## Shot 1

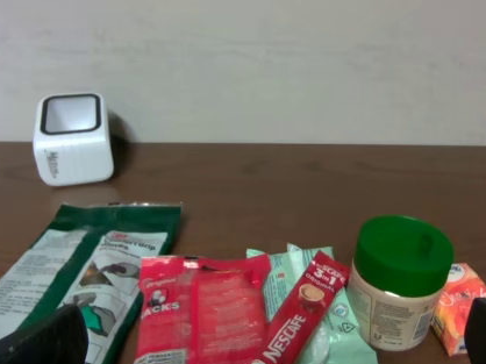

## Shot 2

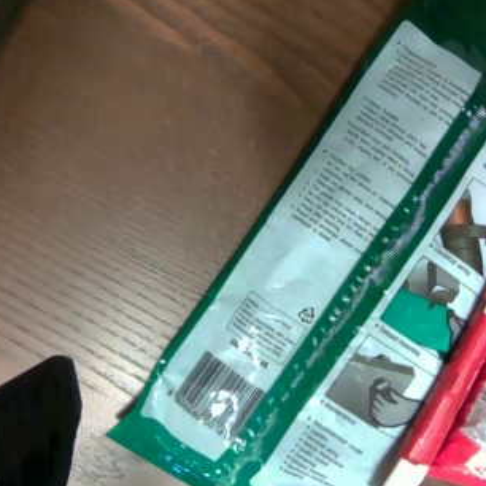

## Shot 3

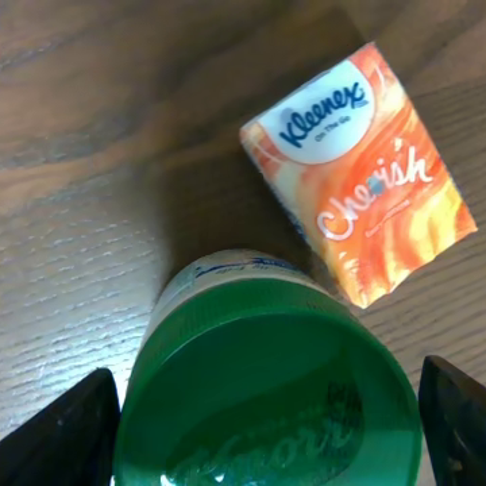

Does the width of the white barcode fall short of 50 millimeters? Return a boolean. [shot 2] true
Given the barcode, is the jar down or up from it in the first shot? up
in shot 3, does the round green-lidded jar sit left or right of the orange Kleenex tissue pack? left
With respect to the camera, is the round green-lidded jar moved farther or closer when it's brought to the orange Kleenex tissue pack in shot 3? farther
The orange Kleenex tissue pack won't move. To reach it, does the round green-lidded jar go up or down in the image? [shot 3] up
